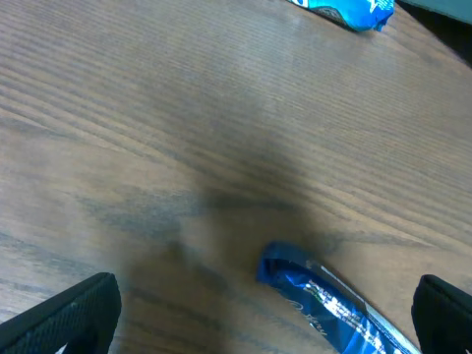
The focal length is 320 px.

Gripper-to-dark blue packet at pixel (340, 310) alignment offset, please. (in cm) right: 4.5, then down: 7.6
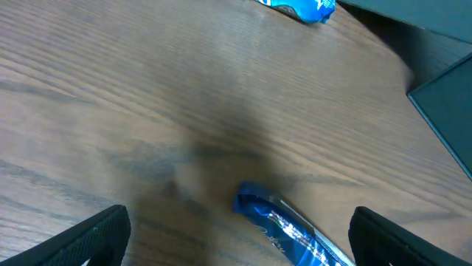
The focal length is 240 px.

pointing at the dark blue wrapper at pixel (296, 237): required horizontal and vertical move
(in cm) right: 4.5, then down: 7.8
